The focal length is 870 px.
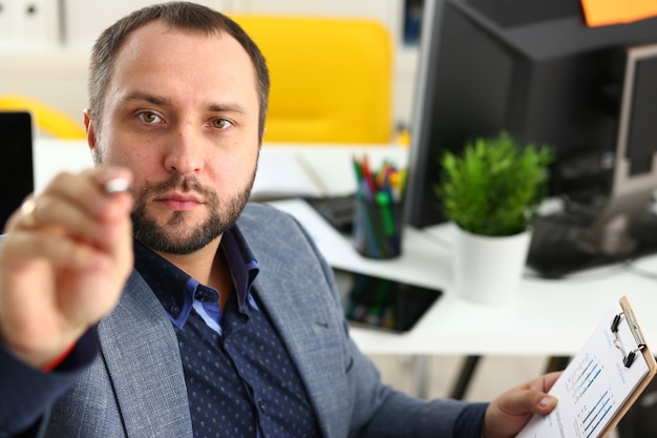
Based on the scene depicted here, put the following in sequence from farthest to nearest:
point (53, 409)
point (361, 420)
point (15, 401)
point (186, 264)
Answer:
1. point (361, 420)
2. point (186, 264)
3. point (53, 409)
4. point (15, 401)

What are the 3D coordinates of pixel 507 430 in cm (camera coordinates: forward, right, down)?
(124, 25, 30)

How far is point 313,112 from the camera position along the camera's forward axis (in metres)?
2.70

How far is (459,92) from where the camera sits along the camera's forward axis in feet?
5.74

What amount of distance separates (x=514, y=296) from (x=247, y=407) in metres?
0.68

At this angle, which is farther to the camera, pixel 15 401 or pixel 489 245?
pixel 489 245

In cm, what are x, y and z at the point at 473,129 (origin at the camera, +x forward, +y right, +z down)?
(179, 30, -18)

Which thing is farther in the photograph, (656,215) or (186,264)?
(656,215)

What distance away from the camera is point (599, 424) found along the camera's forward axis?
97 cm

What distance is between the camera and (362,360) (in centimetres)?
138

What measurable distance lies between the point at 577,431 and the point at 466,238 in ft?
1.95

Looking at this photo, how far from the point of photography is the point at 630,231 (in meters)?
1.92

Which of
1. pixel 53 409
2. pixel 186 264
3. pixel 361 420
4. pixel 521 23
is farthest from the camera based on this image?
pixel 521 23

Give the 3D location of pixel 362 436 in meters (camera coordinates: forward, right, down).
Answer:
(1.39, 0.05, 0.35)

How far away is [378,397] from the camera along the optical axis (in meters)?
1.41

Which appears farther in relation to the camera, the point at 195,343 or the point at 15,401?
the point at 195,343

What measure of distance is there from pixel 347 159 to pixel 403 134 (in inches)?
24.4

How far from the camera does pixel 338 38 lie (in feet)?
8.67

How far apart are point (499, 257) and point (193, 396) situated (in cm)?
70

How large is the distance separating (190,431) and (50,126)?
1785 mm

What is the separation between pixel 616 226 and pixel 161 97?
3.96 feet

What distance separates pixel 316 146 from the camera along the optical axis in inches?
95.0

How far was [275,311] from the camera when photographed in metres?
1.24
